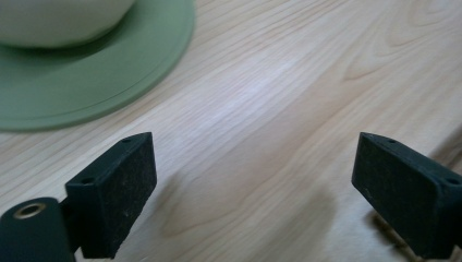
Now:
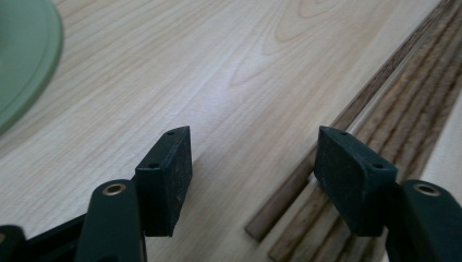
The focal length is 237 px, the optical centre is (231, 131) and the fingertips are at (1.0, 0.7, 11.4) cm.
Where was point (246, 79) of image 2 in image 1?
[360, 75]
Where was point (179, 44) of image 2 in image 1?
[296, 35]
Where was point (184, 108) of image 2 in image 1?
[302, 94]
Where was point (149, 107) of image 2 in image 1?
[271, 88]
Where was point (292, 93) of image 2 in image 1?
[404, 94]
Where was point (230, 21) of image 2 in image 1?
[343, 20]
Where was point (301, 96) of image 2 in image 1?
[413, 99]
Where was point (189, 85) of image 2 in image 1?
[306, 73]
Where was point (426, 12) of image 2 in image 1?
out of view
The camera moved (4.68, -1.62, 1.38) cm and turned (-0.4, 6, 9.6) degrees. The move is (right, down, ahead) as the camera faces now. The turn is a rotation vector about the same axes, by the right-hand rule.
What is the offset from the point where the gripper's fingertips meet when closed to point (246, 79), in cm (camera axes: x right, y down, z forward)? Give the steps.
Same point in image 1: (360, 75)
Lens distortion: small
With the camera's turn undone = (360, 75) rotated by (0.4, -6, -9.6) degrees = (319, 58)
Disparity in x = 319 - 246 = 73 px
Pixels from centre = 319 - 231 = 88 px
Depth = (focal length * move right - pixels from centre * move ahead) / disparity = (237 * 4.68 - 88 * 1.38) / 73 = (1109.16 - 121.44) / 73 = 987.72 / 73 = 13.5 cm
Right of the camera = (x - centre x) * depth / focal length = (246 - 231) * 13.5 / 237 = 0.9 cm
Down from the camera = (y - centre y) * depth / focal length = (79 - 131) * 13.5 / 237 = -3.0 cm
From the fingertips = (right, down, depth) - fingertips = (0.9, -3.0, 13.5) - (1.0, 0.7, 11.4) = (-0.1, -3.7, 2.1) cm
Would closing now pinch that exact spot? no
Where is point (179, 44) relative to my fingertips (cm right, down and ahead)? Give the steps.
Same point in image 1: (296, 35)
Lens distortion: small
With the camera's turn undone = (296, 35) rotated by (0.4, -6, -9.6) degrees = (254, 28)
Disparity in x = 254 - 179 = 75 px
Pixels from centre = 254 - 231 = 23 px
Depth = (focal length * move right - pixels from centre * move ahead) / disparity = (237 * 4.68 - 23 * 1.38) / 75 = (1109.16 - 31.74) / 75 = 1077.42 / 75 = 14.4 cm
Right of the camera = (x - centre x) * depth / focal length = (179 - 231) * 14.4 / 237 = -3.2 cm
Down from the camera = (y - centre y) * depth / focal length = (44 - 131) * 14.4 / 237 = -5.3 cm
From the fingertips = (right, down, depth) - fingertips = (-3.2, -5.3, 14.4) - (1.0, 0.7, 11.4) = (-4.2, -6.0, 3.0) cm
Would closing now pinch that exact spot? no
